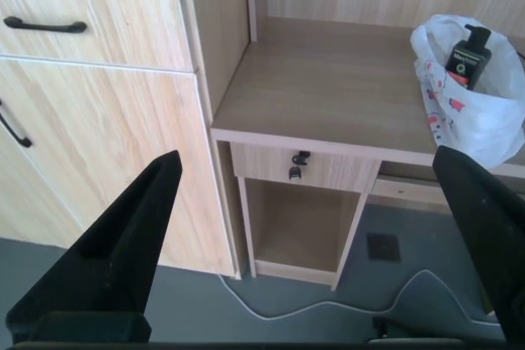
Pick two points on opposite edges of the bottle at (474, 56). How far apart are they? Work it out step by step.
Real size: about 5.5 cm
Opposite edges: (455, 46), (485, 63)
Size in the image = sqrt((485 - 455)^2 + (63 - 46)^2) = 34 px
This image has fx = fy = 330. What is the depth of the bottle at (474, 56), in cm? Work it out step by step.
Depth = focal length * real size / size in the image = 330 * 5.5 / 34 = 53.4 cm
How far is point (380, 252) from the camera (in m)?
1.054
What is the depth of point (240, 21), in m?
0.641
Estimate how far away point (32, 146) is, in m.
0.648
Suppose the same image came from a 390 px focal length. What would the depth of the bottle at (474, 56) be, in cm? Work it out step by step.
Depth = focal length * real size / size in the image = 390 * 5.5 / 34 = 63.1 cm
